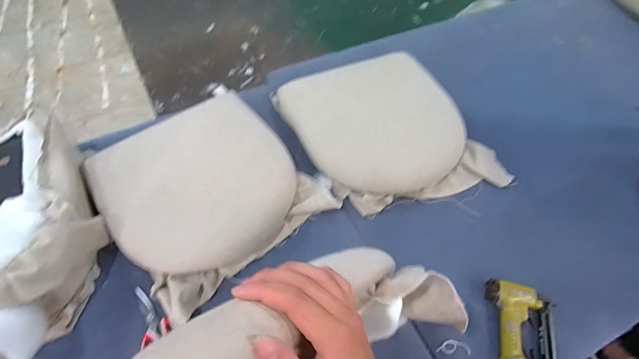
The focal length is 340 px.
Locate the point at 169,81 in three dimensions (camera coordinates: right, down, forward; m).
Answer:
(-0.952, -0.621, 2.169)

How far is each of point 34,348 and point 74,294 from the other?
0.122 meters

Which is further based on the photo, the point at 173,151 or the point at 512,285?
the point at 173,151

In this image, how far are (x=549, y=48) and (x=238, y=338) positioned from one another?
1.448 metres

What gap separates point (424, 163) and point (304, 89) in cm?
40.2

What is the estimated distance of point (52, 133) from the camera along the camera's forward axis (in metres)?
0.804

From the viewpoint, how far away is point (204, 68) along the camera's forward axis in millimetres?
2256

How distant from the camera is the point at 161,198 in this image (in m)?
0.788

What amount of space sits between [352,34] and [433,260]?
2.230m

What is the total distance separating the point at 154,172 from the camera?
2.679ft

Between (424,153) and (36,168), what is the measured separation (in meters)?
0.915

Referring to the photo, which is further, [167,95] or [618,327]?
[167,95]

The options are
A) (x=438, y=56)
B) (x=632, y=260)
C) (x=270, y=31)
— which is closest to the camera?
(x=632, y=260)

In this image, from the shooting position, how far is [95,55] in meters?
2.348

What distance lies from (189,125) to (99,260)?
388 millimetres

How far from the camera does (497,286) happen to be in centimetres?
73.1

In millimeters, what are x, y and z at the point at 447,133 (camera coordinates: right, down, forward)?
(339, -121, 904)

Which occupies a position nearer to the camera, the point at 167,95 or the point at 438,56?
the point at 438,56

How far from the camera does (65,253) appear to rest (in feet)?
2.200

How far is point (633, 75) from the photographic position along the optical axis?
1035 millimetres

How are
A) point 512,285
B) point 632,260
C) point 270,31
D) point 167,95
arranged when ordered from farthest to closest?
point 270,31, point 167,95, point 632,260, point 512,285

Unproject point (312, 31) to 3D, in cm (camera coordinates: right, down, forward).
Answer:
(-4.9, -111.4, 257.1)

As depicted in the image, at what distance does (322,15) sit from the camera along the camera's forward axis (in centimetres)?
265.2
